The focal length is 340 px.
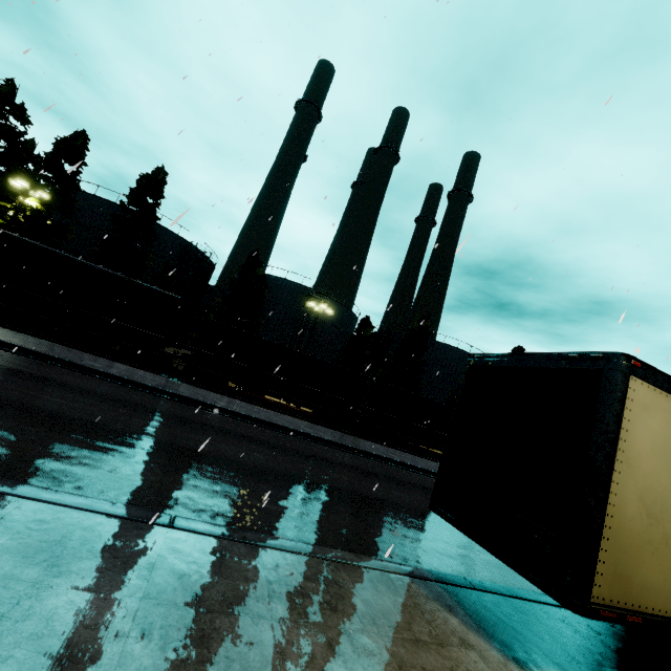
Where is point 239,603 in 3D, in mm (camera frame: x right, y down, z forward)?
(-906, 2529, 3168)

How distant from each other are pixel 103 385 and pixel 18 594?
39.2ft

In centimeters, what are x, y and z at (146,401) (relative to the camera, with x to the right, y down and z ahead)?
(-700, 242, 1241)

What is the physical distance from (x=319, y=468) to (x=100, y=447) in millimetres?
6492

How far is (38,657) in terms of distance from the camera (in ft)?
6.86

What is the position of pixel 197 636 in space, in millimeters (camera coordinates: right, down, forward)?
(-1085, 2372, 2641)

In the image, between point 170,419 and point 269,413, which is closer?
point 170,419

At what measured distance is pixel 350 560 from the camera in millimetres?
4730

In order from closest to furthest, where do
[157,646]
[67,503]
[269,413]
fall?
1. [157,646]
2. [67,503]
3. [269,413]

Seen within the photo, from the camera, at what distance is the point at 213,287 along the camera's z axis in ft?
192

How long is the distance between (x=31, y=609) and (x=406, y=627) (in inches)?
135

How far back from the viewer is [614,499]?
3713 millimetres

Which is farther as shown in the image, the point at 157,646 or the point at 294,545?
the point at 294,545

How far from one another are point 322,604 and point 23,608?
8.42ft

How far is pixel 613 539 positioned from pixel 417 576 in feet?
8.52

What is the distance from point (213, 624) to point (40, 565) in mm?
1531

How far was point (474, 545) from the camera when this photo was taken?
27.6 feet

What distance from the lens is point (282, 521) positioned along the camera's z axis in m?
5.98

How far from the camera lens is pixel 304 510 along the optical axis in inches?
271

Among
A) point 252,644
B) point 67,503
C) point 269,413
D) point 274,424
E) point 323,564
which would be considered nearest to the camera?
point 252,644

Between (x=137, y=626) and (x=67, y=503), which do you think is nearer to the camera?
(x=137, y=626)

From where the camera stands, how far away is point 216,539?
4.14m

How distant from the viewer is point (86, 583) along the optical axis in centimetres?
279
